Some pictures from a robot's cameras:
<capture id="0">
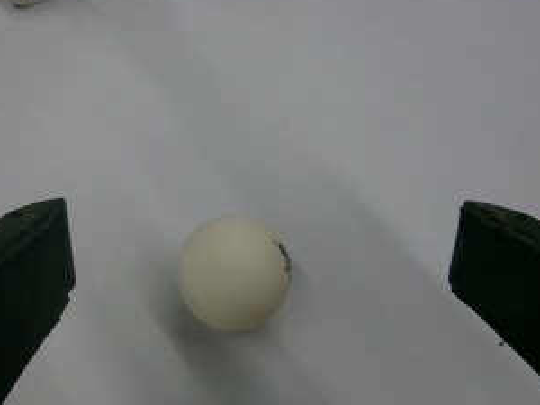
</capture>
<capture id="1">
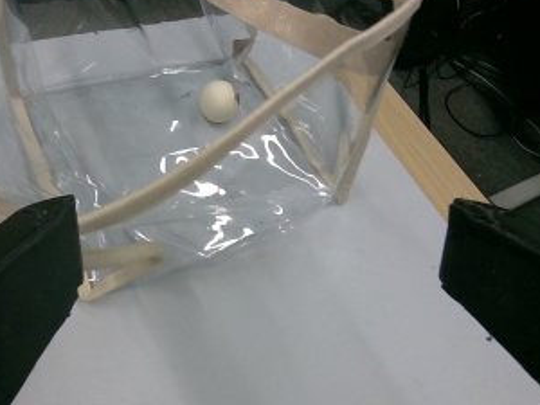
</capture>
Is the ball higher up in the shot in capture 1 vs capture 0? yes
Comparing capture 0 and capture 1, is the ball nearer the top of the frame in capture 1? yes
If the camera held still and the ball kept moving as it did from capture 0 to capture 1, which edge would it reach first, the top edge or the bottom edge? the top edge
